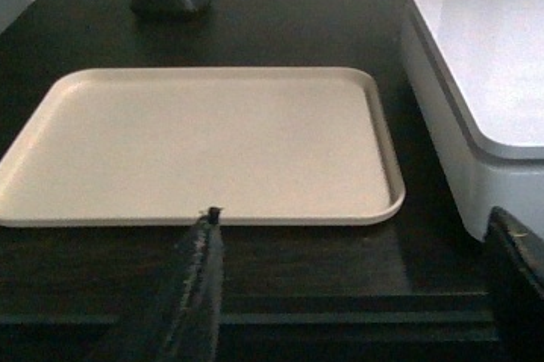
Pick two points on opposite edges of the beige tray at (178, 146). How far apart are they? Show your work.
Actual size ≈ 30.1 cm
Edges: (11, 147), (391, 146)
Size in the image = √((391 − 11)² + (147 − 146)²) = 380 px
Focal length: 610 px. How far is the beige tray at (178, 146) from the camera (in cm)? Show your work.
Depth = focal length × actual size / size in the image = 610 × 30.1 / 380 = 48.3 cm
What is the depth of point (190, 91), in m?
0.579
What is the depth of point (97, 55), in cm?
65.2
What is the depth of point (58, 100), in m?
0.560
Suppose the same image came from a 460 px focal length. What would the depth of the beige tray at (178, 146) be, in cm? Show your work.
Depth = focal length × actual size / size in the image = 460 × 30.1 / 380 = 36.4 cm
